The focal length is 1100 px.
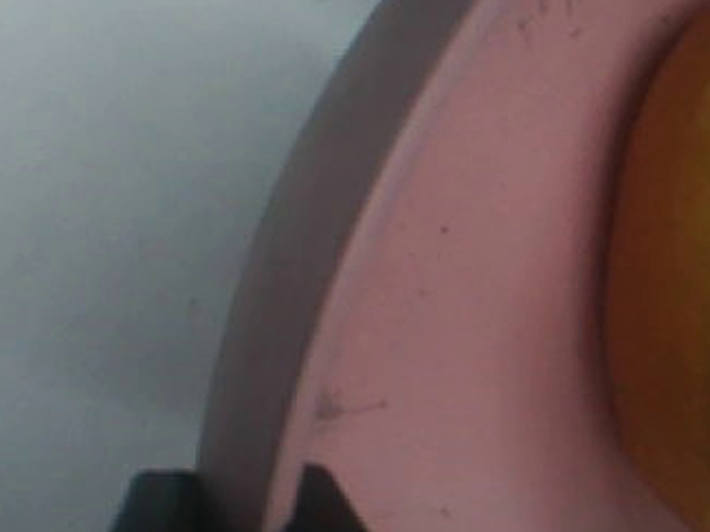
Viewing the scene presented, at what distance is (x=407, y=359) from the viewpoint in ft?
0.487

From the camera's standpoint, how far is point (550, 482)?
0.565 ft

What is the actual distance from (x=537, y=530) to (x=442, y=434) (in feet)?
0.090

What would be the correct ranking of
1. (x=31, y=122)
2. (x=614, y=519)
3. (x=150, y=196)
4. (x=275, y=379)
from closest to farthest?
(x=275, y=379) < (x=614, y=519) < (x=31, y=122) < (x=150, y=196)

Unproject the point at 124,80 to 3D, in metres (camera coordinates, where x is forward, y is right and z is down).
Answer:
(0.264, -0.056, -0.046)

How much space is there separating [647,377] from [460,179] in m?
0.042

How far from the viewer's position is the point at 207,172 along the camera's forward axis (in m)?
0.288

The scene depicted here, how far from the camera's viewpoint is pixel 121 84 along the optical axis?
26.4cm

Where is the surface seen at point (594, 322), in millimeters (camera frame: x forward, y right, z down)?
(173, 36, 9)

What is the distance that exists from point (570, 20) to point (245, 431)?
8.2 centimetres

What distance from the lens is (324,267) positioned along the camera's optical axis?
0.330ft

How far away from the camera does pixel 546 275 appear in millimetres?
165

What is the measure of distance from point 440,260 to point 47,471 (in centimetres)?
15.6

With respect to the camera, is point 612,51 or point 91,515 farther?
point 91,515

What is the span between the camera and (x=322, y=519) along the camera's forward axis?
0.102 meters

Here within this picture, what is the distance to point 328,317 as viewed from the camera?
0.099 meters

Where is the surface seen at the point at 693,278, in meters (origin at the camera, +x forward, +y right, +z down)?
(0.156, 0.045, 0.002)

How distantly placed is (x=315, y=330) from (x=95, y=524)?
0.666 feet

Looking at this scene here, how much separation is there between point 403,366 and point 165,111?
0.148 m

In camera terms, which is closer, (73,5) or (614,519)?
(614,519)

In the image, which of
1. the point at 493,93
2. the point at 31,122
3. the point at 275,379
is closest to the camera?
the point at 275,379

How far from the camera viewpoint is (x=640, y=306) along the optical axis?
0.538 feet

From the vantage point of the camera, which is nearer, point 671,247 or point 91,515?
point 671,247
